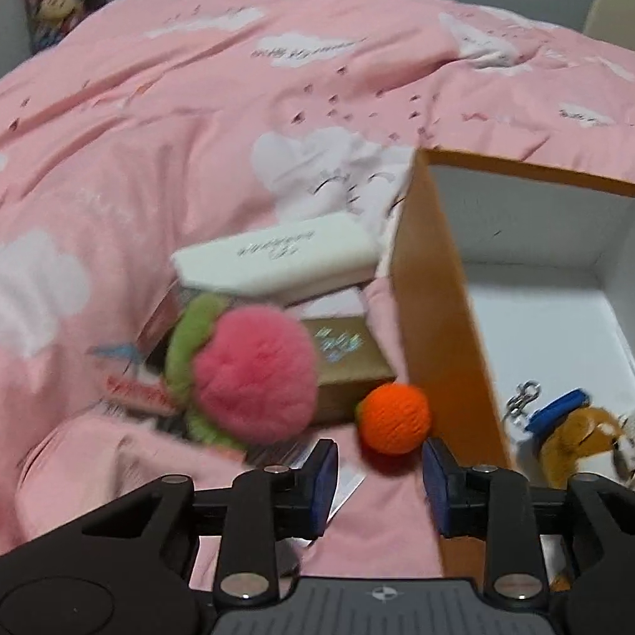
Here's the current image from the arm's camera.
### What's smaller in real life, the orange crochet ball or the pink pompom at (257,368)?
The orange crochet ball

### Relative to the orange crochet ball, which way is the pink pompom in the photo: right or left?
Left

